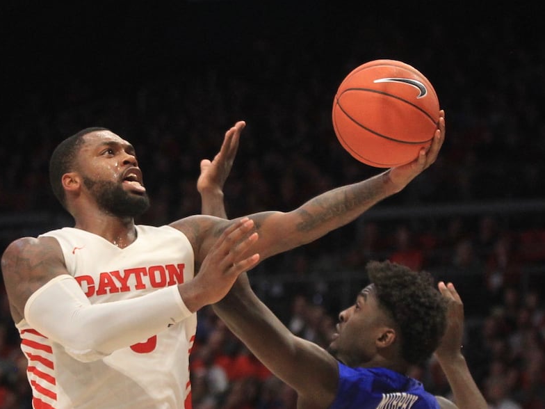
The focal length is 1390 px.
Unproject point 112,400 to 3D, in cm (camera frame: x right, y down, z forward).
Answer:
(-45, 56, 395)

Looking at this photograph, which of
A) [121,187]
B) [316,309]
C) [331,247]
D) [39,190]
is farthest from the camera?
[39,190]

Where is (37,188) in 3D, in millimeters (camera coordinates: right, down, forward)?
(-2975, -207, 17472)

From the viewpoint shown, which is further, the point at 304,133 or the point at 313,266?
the point at 304,133

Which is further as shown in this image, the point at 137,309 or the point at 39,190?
the point at 39,190

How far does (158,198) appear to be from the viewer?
50.8 ft

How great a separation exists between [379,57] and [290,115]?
2.65 metres

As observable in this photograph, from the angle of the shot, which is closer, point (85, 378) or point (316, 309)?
point (85, 378)

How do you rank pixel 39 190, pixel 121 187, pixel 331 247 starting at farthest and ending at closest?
pixel 39 190
pixel 331 247
pixel 121 187

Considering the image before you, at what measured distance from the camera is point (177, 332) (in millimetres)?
4130

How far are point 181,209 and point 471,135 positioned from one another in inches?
145

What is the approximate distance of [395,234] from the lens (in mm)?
14174

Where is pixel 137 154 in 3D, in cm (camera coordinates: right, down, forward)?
(-184, -68, 1900)

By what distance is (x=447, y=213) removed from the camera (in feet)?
46.7

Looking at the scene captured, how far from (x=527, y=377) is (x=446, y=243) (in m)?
3.12

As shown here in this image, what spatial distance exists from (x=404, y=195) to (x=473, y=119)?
7.87 ft

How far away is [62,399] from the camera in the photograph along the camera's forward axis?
156 inches

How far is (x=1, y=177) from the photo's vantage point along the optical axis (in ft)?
62.6

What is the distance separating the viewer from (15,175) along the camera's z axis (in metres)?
18.8

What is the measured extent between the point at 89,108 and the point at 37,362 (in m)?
17.9

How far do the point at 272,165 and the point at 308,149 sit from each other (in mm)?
673

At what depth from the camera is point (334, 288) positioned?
43.3ft

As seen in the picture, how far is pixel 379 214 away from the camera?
1437 centimetres
